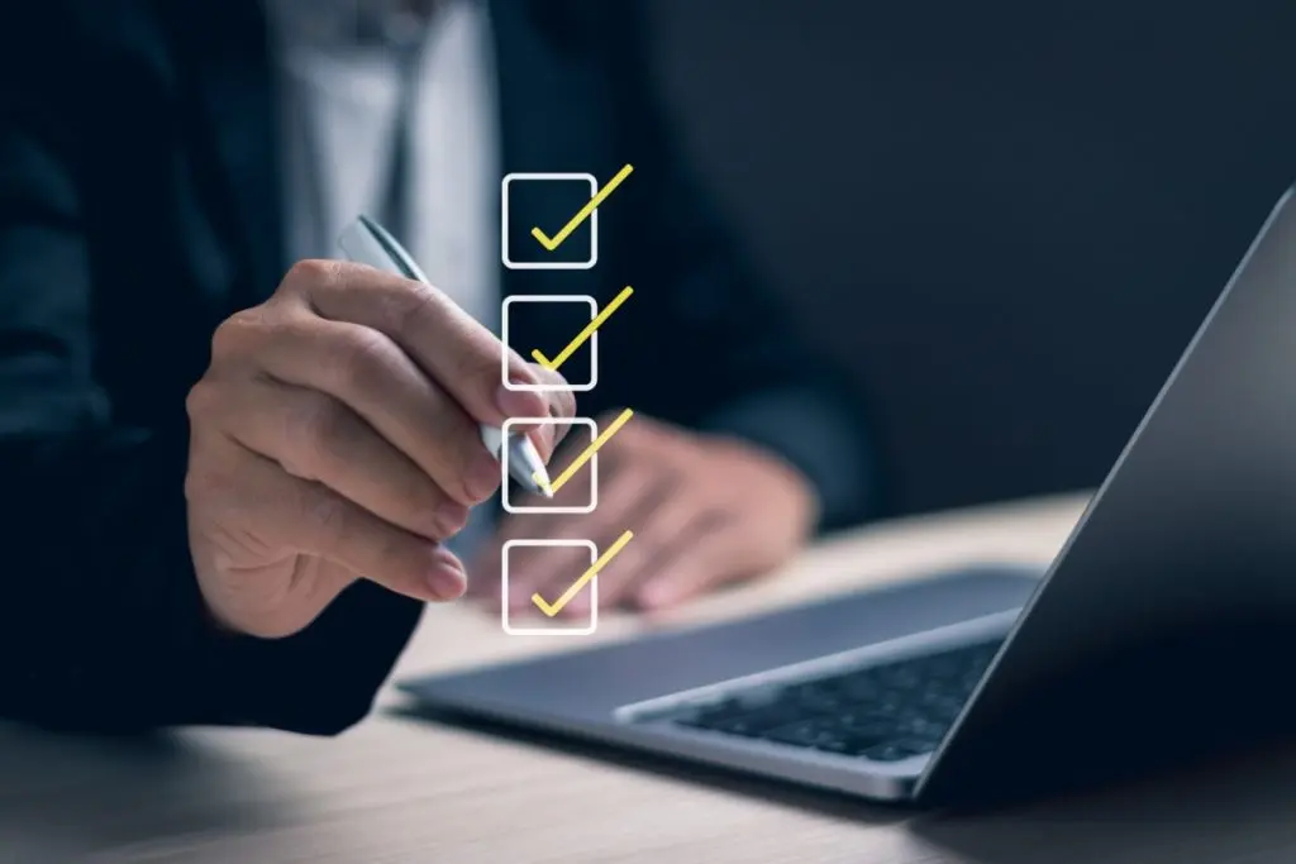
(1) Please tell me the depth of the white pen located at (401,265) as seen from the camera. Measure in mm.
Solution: It's roughly 707 mm from the lens.
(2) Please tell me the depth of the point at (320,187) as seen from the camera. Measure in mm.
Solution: It's roughly 969 mm from the lens.
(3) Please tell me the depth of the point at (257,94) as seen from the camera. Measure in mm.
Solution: It's roughly 899 mm from the lens.
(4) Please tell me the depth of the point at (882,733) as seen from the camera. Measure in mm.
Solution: It's roughly 733 mm from the lens.
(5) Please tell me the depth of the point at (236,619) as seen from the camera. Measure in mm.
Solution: It's roughly 772 mm from the lens.
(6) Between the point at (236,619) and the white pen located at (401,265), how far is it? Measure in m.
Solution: Looks like 0.141 m.
